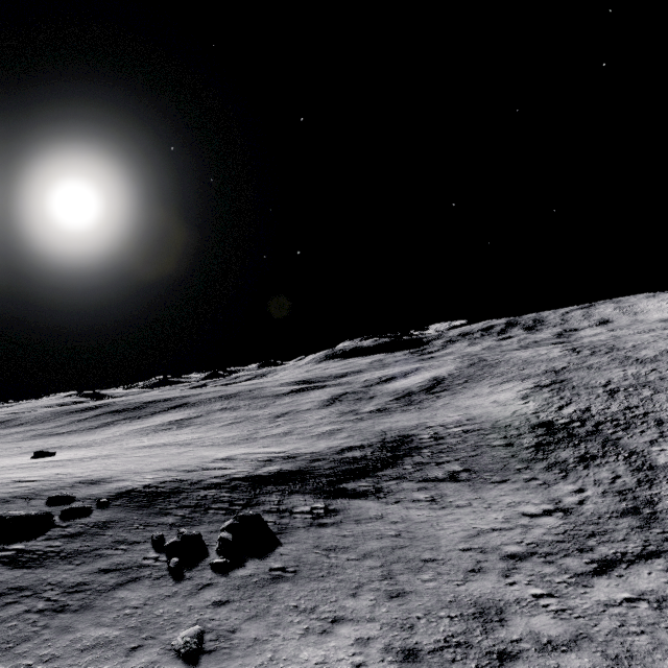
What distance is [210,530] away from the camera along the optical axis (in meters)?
14.2

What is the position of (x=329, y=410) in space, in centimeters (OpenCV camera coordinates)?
(-73, 1186, 5162)

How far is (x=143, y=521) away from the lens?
48.0ft

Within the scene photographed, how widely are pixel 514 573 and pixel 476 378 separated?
5183 cm

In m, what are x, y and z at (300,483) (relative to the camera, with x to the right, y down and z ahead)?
(-2.14, 9.45, 21.08)

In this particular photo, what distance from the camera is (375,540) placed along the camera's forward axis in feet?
46.6

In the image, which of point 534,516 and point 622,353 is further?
point 622,353

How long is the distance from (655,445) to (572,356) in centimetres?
4490

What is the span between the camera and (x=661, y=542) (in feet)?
43.7

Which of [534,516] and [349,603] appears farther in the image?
[534,516]

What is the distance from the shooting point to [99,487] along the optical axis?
18172 mm

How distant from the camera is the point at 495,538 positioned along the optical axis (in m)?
14.3

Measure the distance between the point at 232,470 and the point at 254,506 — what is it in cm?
698

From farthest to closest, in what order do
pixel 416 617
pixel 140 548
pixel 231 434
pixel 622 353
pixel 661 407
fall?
pixel 622 353, pixel 231 434, pixel 661 407, pixel 140 548, pixel 416 617

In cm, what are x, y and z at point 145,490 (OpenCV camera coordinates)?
(-1036, 858, 1838)

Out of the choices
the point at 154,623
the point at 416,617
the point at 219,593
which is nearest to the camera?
the point at 154,623

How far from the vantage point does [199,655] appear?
7.66 meters

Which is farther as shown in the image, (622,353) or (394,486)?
(622,353)

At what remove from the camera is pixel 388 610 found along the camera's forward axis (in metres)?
9.75

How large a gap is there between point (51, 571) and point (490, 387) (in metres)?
53.5

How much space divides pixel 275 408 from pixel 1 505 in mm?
46493

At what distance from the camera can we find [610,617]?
31.1 ft

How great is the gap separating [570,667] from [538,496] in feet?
40.6
